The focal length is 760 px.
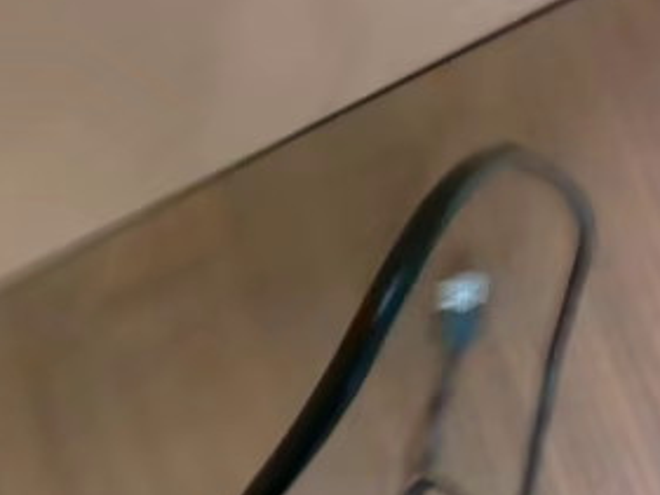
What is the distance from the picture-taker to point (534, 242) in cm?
33.1

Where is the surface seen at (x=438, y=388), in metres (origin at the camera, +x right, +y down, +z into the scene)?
(0.047, 0.063, 0.350)

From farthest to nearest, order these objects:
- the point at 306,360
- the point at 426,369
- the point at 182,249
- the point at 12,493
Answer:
the point at 12,493 → the point at 182,249 → the point at 306,360 → the point at 426,369

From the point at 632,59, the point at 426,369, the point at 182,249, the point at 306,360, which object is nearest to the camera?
the point at 632,59

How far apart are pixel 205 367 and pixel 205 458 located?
0.051 m

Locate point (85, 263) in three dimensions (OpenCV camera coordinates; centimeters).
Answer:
(-14.4, 0.9, 43.5)

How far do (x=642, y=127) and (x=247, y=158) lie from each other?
0.566 ft

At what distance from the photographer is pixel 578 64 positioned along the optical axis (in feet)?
1.055

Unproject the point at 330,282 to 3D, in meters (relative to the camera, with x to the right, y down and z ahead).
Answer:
(-0.001, 0.017, 0.370)

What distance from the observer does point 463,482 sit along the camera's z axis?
1.140 ft

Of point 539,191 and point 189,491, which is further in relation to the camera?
point 189,491

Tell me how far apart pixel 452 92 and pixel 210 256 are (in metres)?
0.146

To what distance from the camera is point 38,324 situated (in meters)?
0.455

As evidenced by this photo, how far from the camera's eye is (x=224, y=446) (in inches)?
15.76

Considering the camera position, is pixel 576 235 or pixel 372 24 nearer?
pixel 372 24

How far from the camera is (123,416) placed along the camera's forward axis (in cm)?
42.9

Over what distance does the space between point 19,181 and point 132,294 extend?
117mm

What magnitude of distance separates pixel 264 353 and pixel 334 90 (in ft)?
0.445

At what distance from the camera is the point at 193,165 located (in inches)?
14.64

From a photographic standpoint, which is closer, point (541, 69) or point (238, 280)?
point (541, 69)

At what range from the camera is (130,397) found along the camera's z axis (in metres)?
0.426

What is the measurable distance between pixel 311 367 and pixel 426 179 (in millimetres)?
106

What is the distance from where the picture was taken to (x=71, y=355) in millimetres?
445
